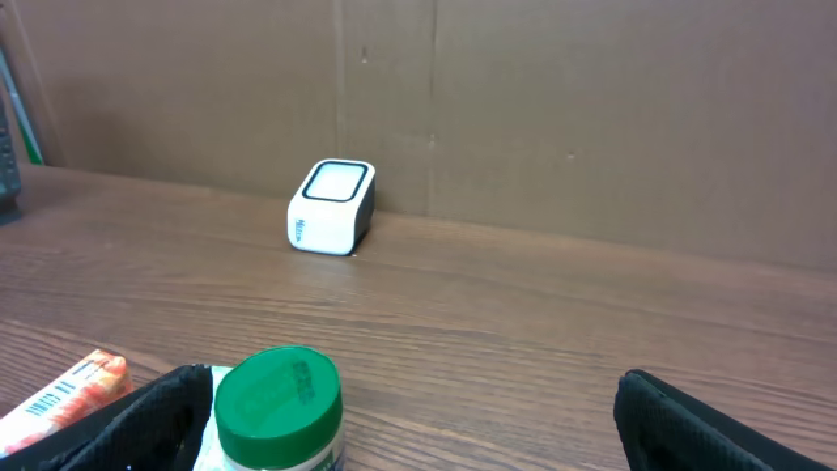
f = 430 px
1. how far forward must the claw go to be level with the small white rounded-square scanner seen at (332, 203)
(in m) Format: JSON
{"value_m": 0.421}
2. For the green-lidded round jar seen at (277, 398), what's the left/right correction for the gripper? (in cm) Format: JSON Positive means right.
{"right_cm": -7.3}
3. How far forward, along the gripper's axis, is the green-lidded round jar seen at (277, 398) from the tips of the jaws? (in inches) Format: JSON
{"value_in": 3.7}
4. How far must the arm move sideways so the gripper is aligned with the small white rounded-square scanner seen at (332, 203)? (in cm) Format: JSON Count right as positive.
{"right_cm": -10.4}
